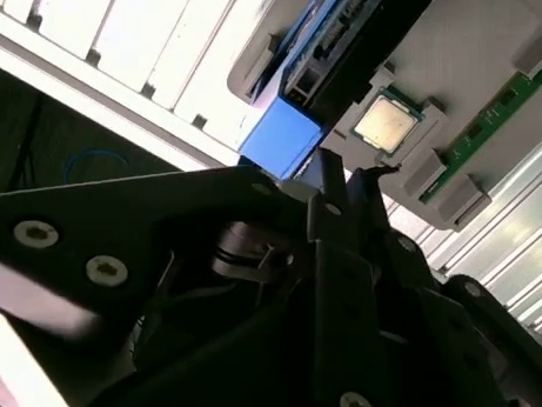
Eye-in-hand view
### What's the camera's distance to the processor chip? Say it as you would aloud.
Thirty-one centimetres

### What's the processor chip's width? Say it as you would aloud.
Three centimetres

